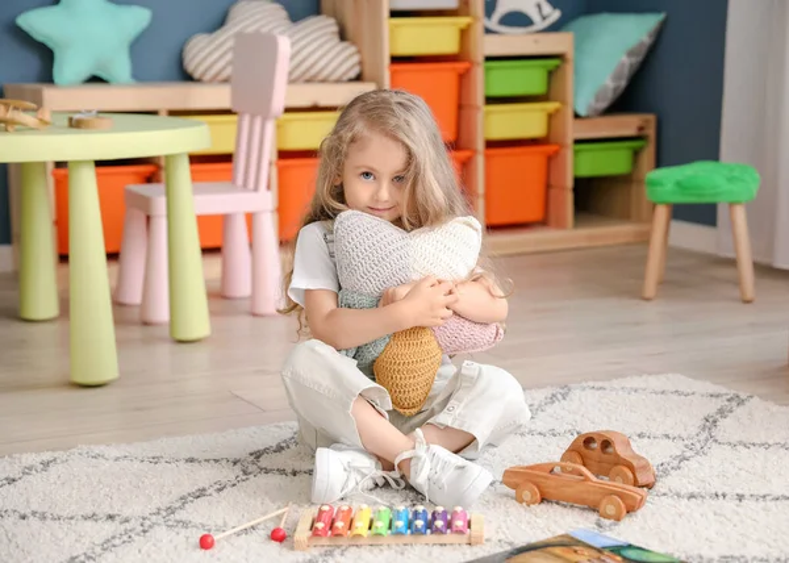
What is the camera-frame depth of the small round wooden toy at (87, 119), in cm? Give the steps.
Opposite edges: (68, 120), (111, 120)
Real size parallel to the image plane ≈ 8.3 cm
Apparent size = 111 - 68 = 43 px
Focal length ≈ 1220 px
Depth = focal length * real size / apparent size = 1220 * 8.3 / 43 = 235.5 cm
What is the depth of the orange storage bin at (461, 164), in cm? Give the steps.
Opposite edges: (472, 150), (459, 182)
Real size parallel to the image plane ≈ 10.8 cm
Apparent size = sqrt((472 - 459)^2 + (182 - 150)^2) = 35 px
Depth = focal length * real size / apparent size = 1220 * 10.8 / 35 = 376.5 cm
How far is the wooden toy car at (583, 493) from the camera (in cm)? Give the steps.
Opposite edges: (503, 475), (645, 500)
Real size parallel to the image plane ≈ 19.5 cm
Apparent size = sqrt((645 - 503)^2 + (500 - 475)^2) = 144 px
Depth = focal length * real size / apparent size = 1220 * 19.5 / 144 = 165.2 cm
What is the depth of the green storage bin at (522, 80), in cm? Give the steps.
Opposite edges: (484, 66), (560, 63)
Real size parallel to the image plane ≈ 24.5 cm
Apparent size = sqrt((560 - 484)^2 + (66 - 63)^2) = 76 px
Depth = focal length * real size / apparent size = 1220 * 24.5 / 76 = 393.3 cm
